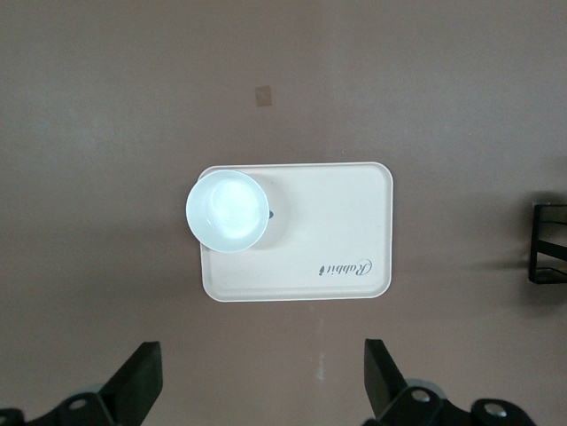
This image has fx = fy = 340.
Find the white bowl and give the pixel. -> (228, 210)
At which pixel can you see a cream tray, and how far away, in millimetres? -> (341, 223), 551 mm
